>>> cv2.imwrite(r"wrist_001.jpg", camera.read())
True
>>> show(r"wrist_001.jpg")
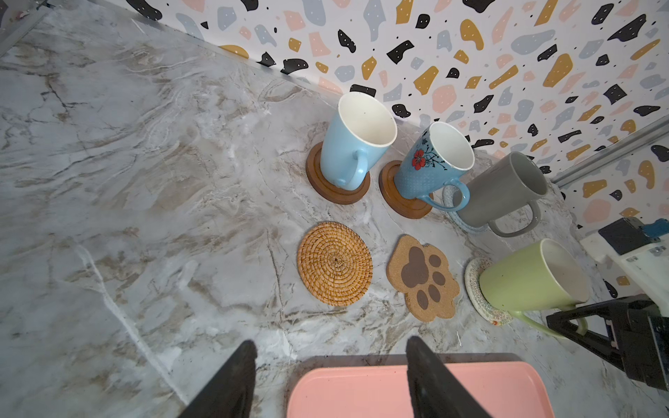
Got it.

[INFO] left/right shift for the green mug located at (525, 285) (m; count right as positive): 0.262
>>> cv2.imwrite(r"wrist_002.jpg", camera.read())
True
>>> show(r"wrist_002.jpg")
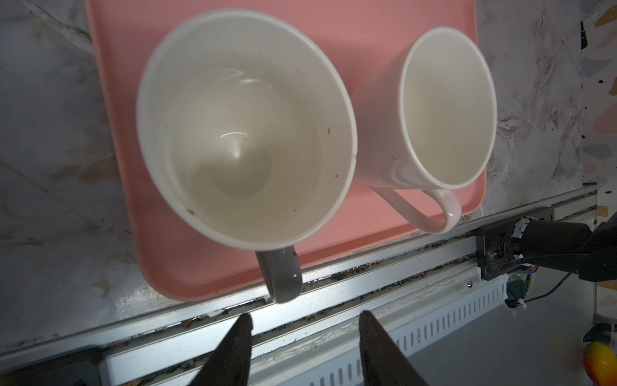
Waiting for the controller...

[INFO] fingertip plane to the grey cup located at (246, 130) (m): 0.093
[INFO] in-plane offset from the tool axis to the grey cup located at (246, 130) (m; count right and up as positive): [-0.041, 0.061]
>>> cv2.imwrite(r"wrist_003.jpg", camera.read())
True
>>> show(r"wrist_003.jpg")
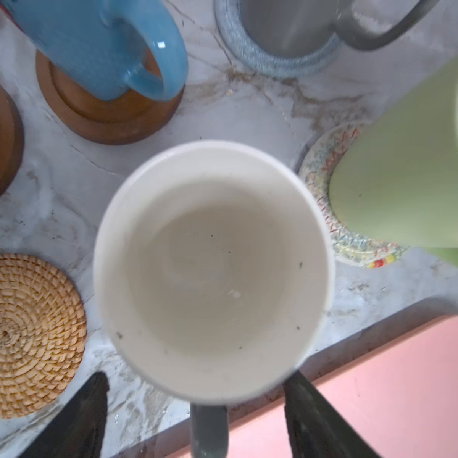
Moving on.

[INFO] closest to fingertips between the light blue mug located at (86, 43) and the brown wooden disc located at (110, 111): light blue mug
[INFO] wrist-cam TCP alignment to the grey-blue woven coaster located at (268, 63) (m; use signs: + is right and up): [0.054, 0.110]
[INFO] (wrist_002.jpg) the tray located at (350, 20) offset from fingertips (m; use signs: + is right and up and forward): [0.044, 0.139, 0.198]
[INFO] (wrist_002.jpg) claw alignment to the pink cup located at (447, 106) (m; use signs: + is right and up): [0.100, 0.074]
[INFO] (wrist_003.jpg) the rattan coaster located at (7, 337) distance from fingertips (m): 0.144
